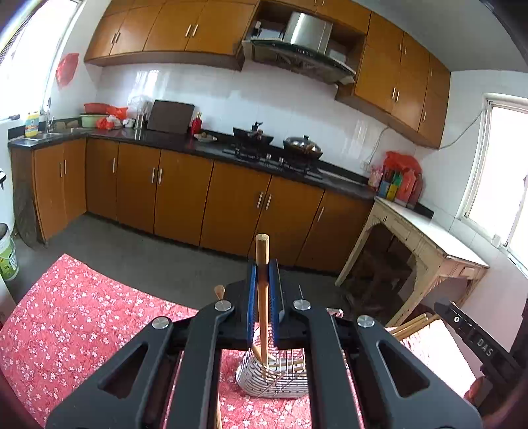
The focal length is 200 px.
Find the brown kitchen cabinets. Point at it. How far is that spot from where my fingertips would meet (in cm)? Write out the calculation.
Where the fingertips would meet: at (263, 267), depth: about 13.1 cm
Brown kitchen cabinets: at (231, 211), depth: about 137.3 cm
Ahead = object depth - fingertip depth = 137.3 - 13.1 = 124.2 cm
Right of the fingertips: about -21.7 cm
Down from the fingertips: about -5.3 cm
Distance = sqrt(ahead^2 + right^2 + down^2) = sqrt(124.2^2 + (-21.7)^2 + (-5.3)^2) = 126.2 cm
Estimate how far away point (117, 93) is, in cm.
142.7
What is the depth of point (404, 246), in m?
1.388
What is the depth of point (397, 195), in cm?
162.6
